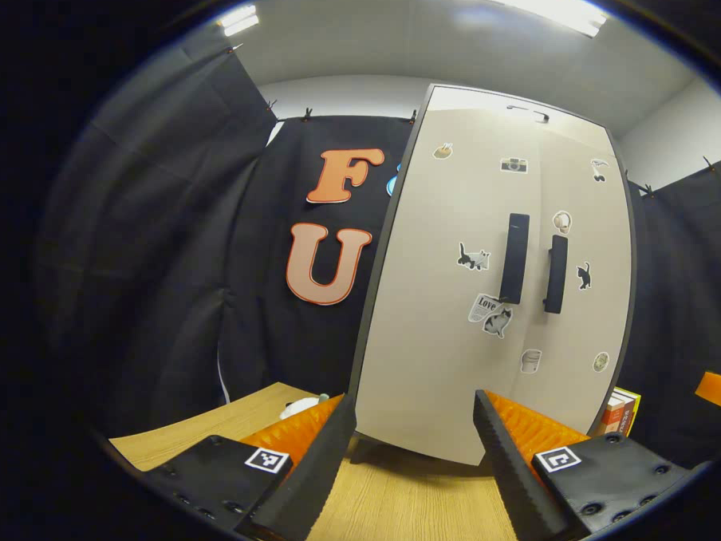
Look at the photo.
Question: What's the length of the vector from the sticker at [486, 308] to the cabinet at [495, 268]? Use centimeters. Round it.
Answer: Best guess: 7 centimeters.

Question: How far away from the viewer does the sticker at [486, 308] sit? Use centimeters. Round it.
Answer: Its depth is about 34 centimeters.

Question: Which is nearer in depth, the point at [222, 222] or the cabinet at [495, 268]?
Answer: The cabinet at [495, 268].

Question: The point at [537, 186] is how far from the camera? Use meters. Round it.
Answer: Somewhere near 0.35 meters.

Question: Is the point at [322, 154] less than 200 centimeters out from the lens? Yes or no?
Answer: yes

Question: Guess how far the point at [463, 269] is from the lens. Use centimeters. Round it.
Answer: 36 centimeters.

